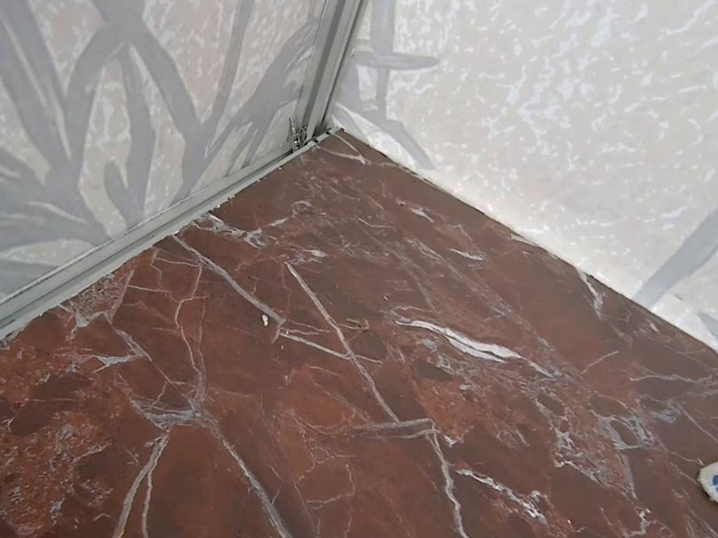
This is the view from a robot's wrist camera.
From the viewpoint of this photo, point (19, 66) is 27 centimetres away.
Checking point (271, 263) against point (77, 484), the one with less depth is point (77, 484).
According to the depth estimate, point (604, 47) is 51 centimetres from the camera.
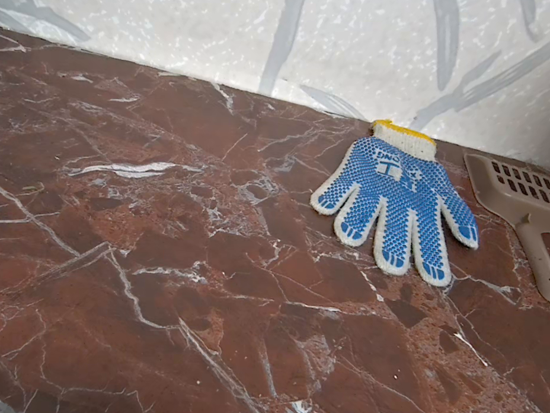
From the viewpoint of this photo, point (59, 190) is 30 centimetres away.
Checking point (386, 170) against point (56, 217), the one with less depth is point (56, 217).
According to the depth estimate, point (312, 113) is 52 centimetres from the camera.
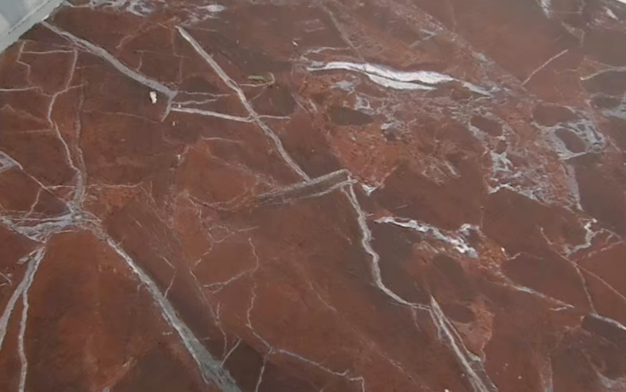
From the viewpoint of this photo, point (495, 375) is 24 centimetres away.
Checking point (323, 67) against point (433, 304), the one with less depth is point (433, 304).
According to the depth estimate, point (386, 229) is 27 centimetres from the camera.
